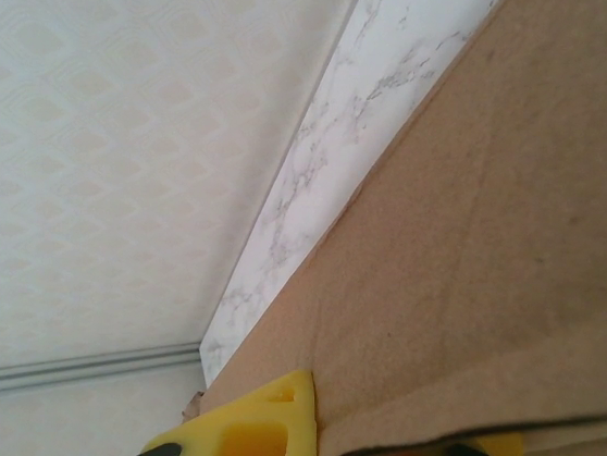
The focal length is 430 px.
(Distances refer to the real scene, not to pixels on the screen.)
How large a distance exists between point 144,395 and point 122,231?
386 mm

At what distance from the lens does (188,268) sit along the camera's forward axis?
24.90 inches

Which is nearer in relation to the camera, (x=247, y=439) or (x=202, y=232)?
(x=247, y=439)

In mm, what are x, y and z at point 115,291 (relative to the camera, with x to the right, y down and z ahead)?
(-268, 90, 615)

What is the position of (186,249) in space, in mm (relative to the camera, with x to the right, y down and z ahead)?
(-161, 30, 596)

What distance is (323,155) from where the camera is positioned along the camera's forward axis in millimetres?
402

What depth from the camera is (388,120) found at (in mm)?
320

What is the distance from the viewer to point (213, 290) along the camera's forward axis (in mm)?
704

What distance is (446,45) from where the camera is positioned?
0.270 metres

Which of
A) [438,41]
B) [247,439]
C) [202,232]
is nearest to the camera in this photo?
[247,439]

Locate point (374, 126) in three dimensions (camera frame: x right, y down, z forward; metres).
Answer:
(0.056, -0.079, 0.334)

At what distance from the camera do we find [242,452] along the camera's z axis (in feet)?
0.232

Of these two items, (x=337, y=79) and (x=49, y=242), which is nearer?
(x=337, y=79)

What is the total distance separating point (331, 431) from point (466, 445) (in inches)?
0.80

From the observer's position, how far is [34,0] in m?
0.307

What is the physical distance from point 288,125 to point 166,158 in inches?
5.32

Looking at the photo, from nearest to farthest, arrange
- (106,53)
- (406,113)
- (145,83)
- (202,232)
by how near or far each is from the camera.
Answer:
(406,113), (106,53), (145,83), (202,232)

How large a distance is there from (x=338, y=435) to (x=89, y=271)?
0.571 meters

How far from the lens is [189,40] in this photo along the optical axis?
367 mm

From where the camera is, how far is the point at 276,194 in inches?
19.30

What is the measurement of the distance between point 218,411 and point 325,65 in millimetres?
382

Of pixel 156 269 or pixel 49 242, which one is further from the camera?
pixel 156 269

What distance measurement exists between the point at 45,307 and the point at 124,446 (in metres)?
0.280
